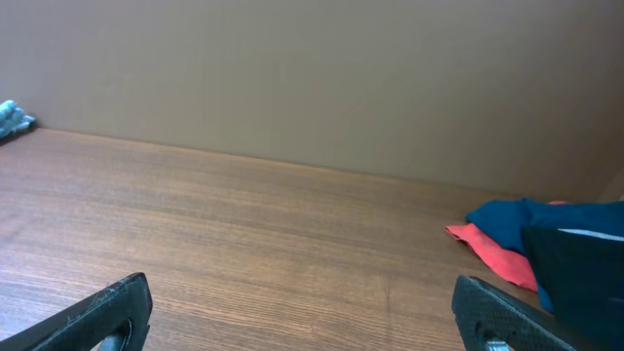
Side offset from my fingertips to the blue garment at x=501, y=215?
1: right 0.271 m
2: left 0.271 m
1
How far must you still advance to be level with the blue garment at x=501, y=215?
1: 0.110 m
2: 0.185 m
3: 0.524 m
4: 0.312 m
4
Under 0.16 m from my fingertips to the black garment at x=577, y=261?
1: Yes
2: No
2
